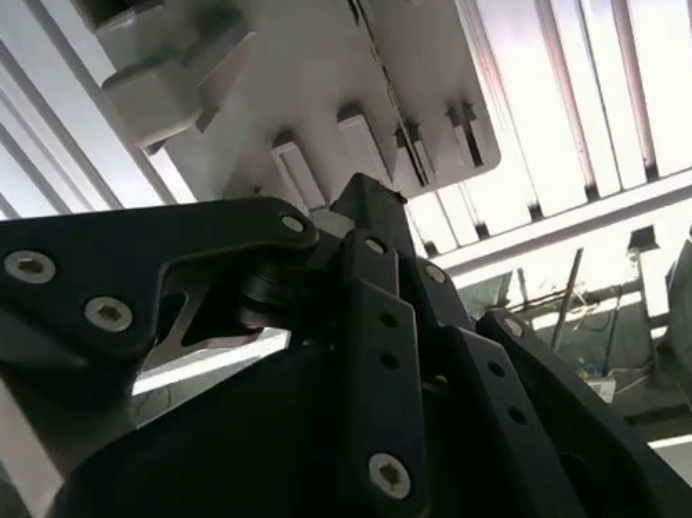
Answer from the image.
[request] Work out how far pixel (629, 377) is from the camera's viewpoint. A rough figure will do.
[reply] 161 centimeters
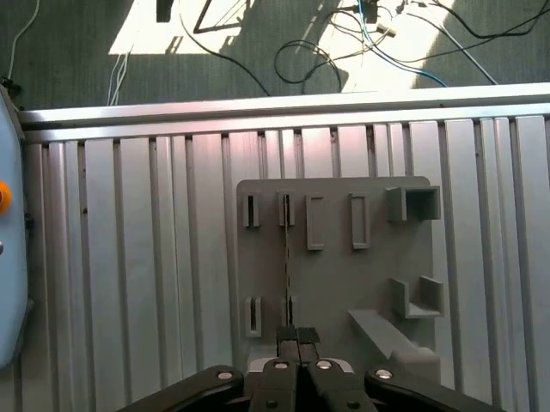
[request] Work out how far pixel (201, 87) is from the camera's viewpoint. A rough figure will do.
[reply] 122 centimeters
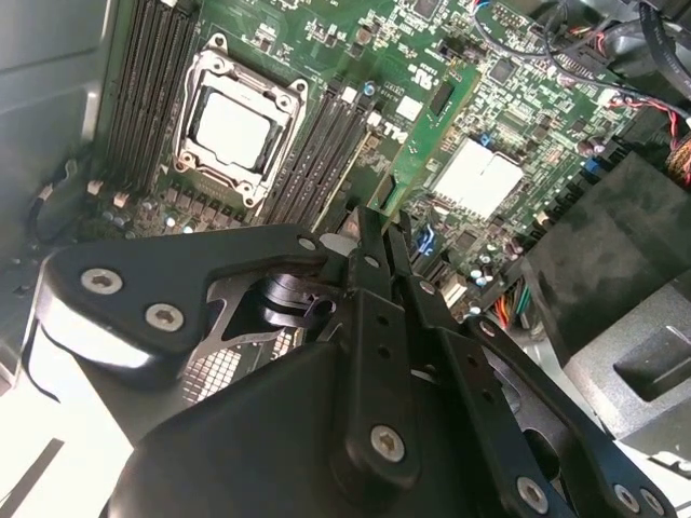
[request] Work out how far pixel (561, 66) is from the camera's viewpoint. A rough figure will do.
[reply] 23 centimeters
